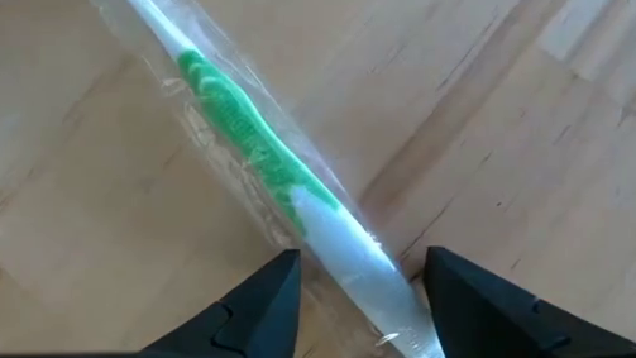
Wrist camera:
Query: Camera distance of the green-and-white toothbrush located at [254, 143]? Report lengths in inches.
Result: Looks like 3.7 inches.
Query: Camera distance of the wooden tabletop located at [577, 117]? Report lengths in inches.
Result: Looks like 4.2 inches.
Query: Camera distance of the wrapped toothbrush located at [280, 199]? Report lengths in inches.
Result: Looks like 3.8 inches.
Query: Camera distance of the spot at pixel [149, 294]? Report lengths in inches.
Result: Looks like 4.3 inches.
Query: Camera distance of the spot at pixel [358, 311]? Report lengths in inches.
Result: Looks like 4.1 inches.
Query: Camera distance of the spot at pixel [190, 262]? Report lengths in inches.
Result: Looks like 4.3 inches.
